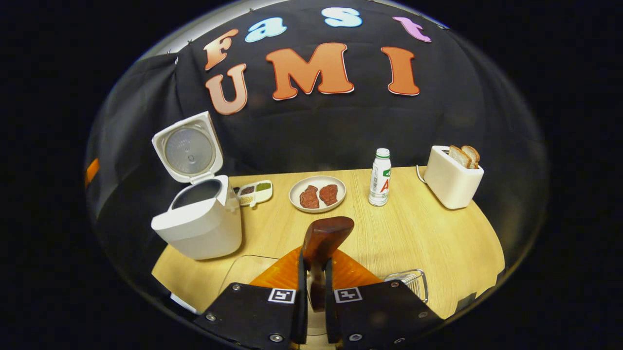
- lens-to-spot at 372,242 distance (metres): 0.344
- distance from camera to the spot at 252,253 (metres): 0.364
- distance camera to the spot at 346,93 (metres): 0.566
